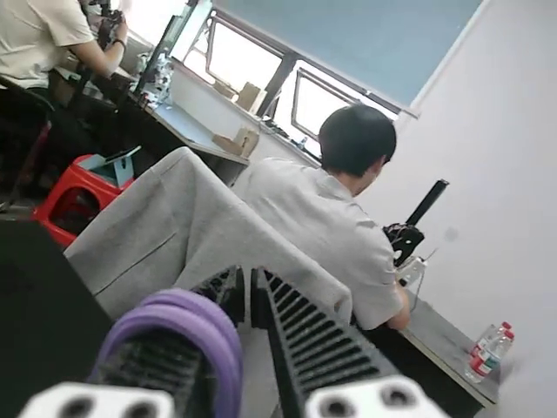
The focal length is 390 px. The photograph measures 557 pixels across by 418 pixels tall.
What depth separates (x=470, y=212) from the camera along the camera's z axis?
1795 millimetres

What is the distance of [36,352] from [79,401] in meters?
0.48

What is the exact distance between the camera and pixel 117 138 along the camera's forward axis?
7.066 feet

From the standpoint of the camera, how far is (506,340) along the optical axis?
4.716ft

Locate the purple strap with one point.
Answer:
[175, 326]

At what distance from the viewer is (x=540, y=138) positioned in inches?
67.31

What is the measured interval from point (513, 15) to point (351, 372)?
2.23 meters

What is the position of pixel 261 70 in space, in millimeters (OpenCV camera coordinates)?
(-155, -925, 2627)

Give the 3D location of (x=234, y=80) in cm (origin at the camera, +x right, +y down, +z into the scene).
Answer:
(-35.0, -89.7, 273.6)

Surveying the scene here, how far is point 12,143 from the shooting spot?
1700 millimetres

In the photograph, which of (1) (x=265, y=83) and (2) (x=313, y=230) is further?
(1) (x=265, y=83)

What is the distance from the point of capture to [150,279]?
2.569 ft

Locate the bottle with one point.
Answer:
(487, 351)

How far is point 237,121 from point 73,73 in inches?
40.98

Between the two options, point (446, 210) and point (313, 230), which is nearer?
point (313, 230)

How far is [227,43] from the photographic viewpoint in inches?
109.68

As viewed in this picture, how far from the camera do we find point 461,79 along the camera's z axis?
6.221ft

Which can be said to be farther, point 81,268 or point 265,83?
point 265,83

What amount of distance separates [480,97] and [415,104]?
297 mm
